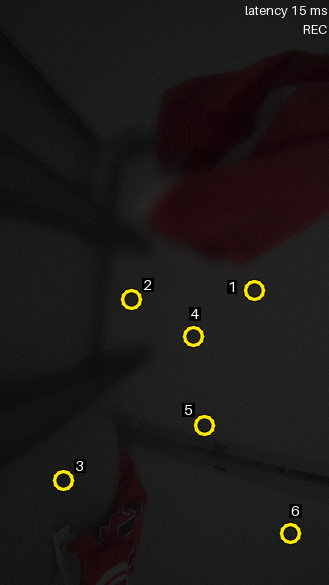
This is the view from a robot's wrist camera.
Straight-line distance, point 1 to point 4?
approx. 21.2 centimeters

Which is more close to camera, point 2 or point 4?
point 4

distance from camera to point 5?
approx. 59.9 centimeters

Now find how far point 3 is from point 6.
approx. 54.5 centimeters

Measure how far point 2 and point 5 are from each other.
approx. 43.7 centimeters

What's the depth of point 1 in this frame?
approx. 60.8 centimeters

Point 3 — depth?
approx. 29.4 centimeters

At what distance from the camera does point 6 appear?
approx. 45.9 centimeters

